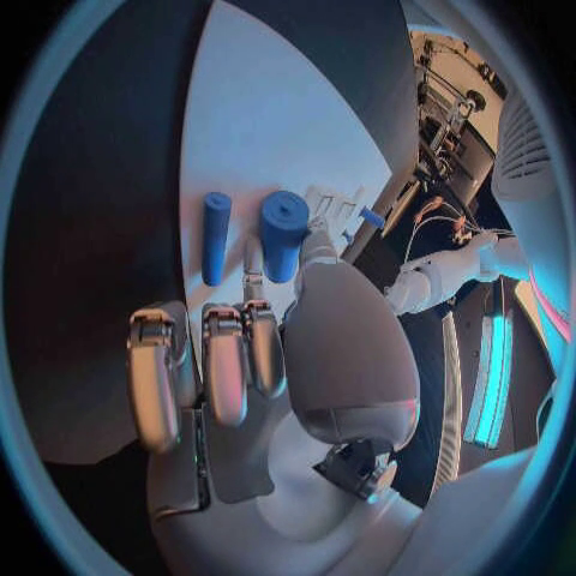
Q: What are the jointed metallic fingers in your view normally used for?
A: They are used for grasping and holding objects.
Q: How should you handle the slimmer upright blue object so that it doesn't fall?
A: Close your fingers gently around its sides and avoid bumping it, as it could tip over easily.
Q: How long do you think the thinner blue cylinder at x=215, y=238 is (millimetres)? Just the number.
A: 48
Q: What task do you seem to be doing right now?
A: You seem to be grasping or reaching for a thick blue cylinder on a pale surface.
